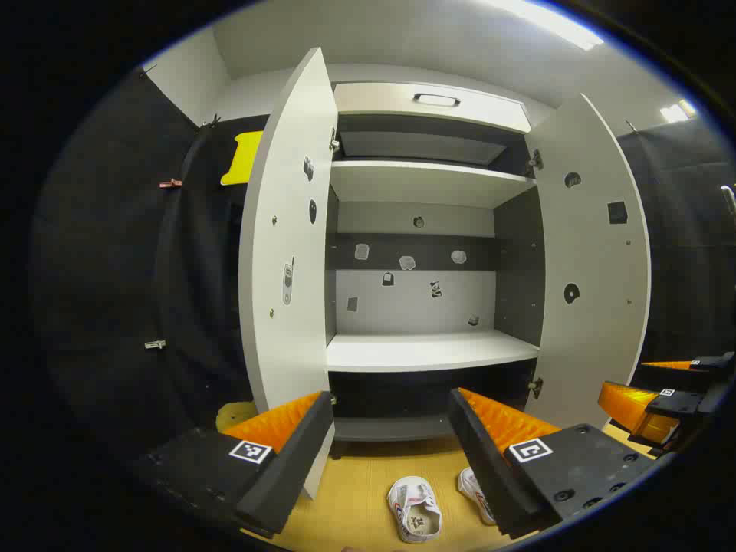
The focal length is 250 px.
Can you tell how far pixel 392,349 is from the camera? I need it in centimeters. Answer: roughly 51.5 cm
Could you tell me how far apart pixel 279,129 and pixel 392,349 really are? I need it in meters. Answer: roughly 0.496 m
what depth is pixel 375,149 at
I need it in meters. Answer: roughly 0.636 m
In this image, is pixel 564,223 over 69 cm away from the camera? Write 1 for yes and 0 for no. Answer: 0
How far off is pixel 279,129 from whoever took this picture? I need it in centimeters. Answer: roughly 19.2 cm
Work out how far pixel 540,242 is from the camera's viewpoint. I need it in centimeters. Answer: roughly 43.1 cm
